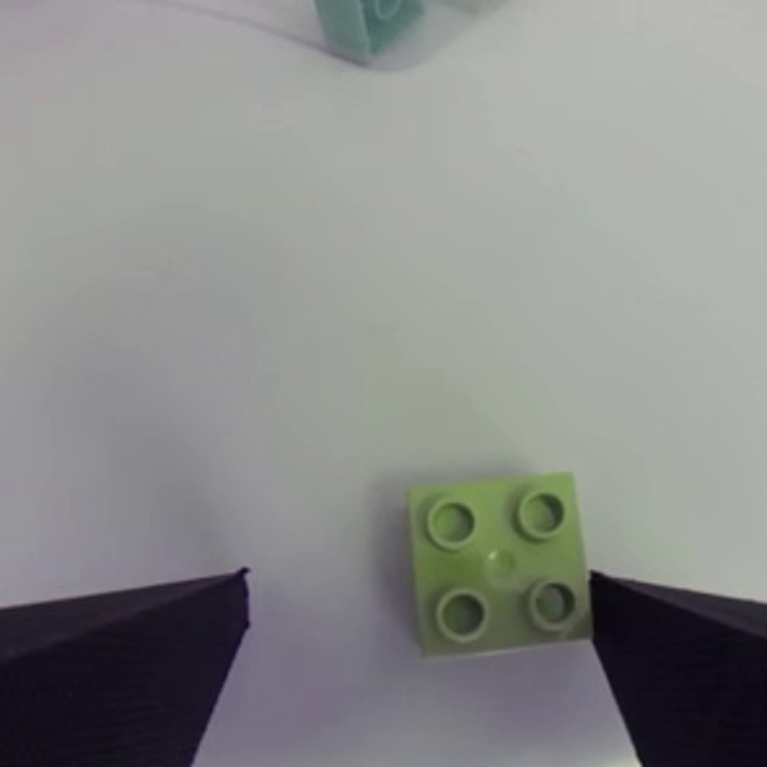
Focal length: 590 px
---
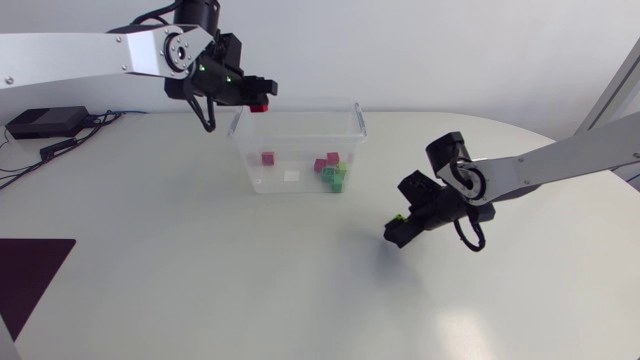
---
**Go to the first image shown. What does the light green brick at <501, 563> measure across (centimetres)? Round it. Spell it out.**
three centimetres

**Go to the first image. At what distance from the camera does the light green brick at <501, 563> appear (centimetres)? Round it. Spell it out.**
eleven centimetres

